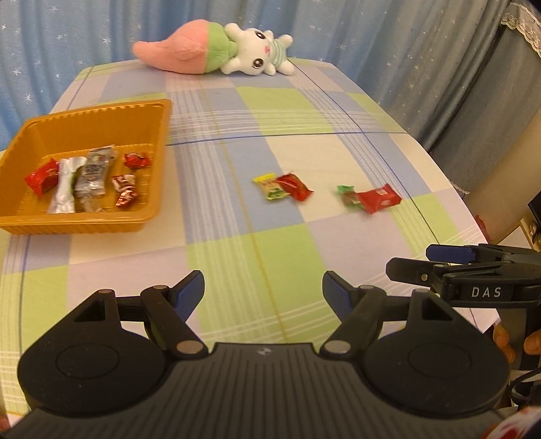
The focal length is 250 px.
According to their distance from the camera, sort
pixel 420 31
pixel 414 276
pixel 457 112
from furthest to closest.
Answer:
pixel 457 112, pixel 420 31, pixel 414 276

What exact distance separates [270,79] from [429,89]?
1.05 meters

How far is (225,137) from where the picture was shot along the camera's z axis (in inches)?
15.37

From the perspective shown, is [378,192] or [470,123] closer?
[378,192]

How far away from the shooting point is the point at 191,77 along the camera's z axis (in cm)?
50.3

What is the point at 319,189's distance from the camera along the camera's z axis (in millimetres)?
361

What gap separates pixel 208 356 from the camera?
58 millimetres

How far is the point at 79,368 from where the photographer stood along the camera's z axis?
0.139ft

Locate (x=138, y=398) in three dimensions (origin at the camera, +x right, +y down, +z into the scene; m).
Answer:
(-0.028, 0.041, 0.039)

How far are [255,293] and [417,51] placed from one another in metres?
1.30

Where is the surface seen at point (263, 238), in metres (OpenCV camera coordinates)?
(-0.001, 0.029, 0.295)

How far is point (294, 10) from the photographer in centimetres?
61.7

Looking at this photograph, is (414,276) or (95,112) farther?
(95,112)

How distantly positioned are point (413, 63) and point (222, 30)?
101.7 centimetres

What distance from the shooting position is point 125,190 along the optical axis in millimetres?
278

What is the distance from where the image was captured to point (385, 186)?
36.1cm

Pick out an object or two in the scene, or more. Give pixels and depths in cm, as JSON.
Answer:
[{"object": "checked tablecloth", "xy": [237, 257], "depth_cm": 27.5}, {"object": "ribbed orange plastic tray", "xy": [85, 117], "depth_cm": 29.1}, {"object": "pink-and-green plush rabbit", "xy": [216, 49], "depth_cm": 44.8}]

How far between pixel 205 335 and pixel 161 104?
0.30m
